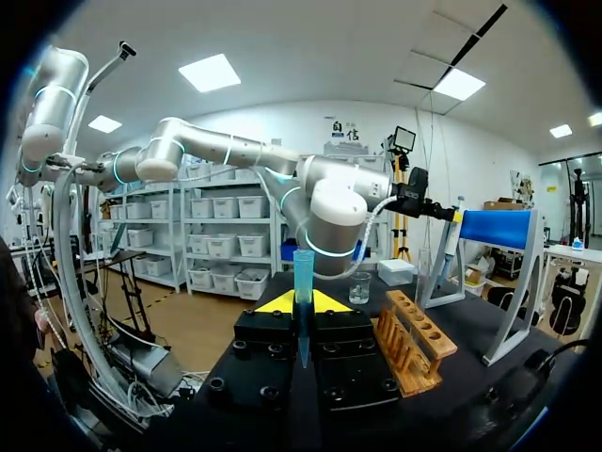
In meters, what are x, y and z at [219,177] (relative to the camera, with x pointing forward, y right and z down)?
(2.062, -0.963, -0.476)

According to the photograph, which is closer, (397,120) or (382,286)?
(382,286)

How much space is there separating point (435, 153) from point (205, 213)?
325.9 centimetres

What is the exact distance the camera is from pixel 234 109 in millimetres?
2544

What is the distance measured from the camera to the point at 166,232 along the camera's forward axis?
8.425 feet

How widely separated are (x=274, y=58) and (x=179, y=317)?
2.817m

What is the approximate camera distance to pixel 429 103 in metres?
2.122

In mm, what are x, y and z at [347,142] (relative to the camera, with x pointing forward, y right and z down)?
(2452, 564, -1020)

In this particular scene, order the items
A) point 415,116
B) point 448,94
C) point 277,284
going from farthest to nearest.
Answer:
point 415,116, point 448,94, point 277,284

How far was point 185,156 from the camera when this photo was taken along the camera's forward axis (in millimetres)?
2122

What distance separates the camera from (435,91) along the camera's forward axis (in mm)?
1812

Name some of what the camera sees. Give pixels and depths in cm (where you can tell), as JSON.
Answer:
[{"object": "rack", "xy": [413, 347], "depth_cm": 21.0}, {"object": "small glass beaker", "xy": [359, 287]}]

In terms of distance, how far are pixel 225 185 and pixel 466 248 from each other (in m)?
3.516

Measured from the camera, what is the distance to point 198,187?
86.32 inches

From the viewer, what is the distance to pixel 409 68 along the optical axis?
4.938ft

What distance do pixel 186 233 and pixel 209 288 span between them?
0.882m

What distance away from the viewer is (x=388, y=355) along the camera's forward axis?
0.880 feet

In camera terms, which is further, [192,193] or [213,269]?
[192,193]
